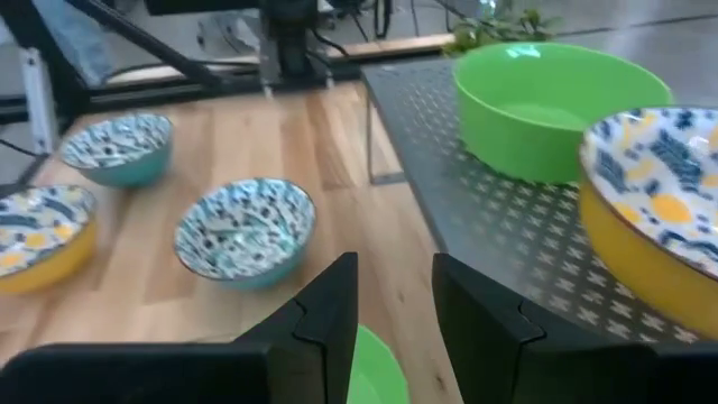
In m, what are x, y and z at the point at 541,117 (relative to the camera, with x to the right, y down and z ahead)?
(0.132, -0.065, 0.262)

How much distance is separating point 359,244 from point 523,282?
0.707 feet

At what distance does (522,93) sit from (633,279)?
17.8 cm

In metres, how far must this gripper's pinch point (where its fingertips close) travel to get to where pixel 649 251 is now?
0.087

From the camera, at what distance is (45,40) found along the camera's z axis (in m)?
0.524

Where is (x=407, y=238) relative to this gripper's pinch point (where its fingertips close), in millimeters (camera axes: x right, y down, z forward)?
(39, 13, 260)

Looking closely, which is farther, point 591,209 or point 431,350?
point 431,350

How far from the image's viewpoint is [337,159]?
1.560ft

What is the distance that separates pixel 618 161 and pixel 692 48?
151.09 inches

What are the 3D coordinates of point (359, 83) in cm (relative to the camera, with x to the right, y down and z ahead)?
(0.0, -21.9, 64.5)

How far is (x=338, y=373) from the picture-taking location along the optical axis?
7.2cm

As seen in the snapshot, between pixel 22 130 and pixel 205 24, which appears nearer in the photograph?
pixel 22 130

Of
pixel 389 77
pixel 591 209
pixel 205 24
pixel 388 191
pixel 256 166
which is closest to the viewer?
pixel 591 209

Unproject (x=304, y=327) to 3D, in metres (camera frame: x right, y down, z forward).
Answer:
(-0.010, 0.021, 0.063)

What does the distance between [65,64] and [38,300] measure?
16.33 inches

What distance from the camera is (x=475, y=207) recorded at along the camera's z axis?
7.99 inches

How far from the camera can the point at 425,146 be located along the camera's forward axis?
0.818 ft

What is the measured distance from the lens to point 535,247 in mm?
179

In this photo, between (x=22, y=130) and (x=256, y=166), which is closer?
(x=256, y=166)

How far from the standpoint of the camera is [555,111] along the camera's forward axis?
0.268 m

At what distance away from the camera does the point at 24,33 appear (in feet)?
1.666

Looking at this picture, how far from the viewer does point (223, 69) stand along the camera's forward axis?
68.6 centimetres

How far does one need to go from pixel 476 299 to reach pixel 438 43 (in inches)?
29.64

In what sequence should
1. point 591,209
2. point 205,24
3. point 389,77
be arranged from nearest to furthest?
point 591,209 → point 389,77 → point 205,24

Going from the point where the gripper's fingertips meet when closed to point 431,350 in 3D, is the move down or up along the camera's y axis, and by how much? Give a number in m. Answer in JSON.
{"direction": "down", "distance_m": 0.093}

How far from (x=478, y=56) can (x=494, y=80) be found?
0.022m

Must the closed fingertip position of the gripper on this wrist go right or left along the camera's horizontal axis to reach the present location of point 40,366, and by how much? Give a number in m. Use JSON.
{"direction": "left", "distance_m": 0.042}
